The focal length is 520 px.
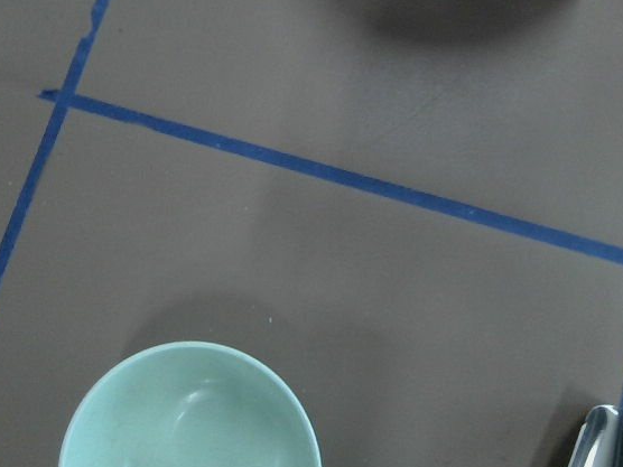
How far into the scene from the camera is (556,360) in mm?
310

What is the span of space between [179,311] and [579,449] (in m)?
0.248

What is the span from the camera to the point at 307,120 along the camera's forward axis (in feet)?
1.116

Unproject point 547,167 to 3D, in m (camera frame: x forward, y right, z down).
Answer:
(0.324, 0.150, -0.042)

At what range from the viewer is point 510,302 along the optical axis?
316mm

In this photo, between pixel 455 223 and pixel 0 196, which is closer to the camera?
pixel 455 223

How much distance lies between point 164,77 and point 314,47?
103 mm

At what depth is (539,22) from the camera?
336mm

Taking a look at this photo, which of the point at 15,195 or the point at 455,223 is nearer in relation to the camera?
the point at 455,223

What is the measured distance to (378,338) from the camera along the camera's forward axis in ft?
1.050

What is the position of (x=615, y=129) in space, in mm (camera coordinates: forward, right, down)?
(324, 194, -67)

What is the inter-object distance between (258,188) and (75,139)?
0.422 ft

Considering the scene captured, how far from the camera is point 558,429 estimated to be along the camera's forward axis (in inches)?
12.01

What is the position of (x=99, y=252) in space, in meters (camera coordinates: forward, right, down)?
(0.340, -0.137, 0.012)

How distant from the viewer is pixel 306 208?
333 millimetres

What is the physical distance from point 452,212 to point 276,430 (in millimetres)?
171

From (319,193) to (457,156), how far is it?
0.301 ft

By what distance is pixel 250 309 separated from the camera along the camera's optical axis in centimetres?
32.9

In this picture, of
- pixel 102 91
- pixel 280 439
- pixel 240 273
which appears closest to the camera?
pixel 280 439

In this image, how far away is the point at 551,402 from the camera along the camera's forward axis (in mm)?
307

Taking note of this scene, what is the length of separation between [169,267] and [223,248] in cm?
3.7

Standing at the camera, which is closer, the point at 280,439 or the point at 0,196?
the point at 280,439

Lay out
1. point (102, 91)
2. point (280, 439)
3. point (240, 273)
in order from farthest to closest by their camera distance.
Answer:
point (102, 91)
point (240, 273)
point (280, 439)
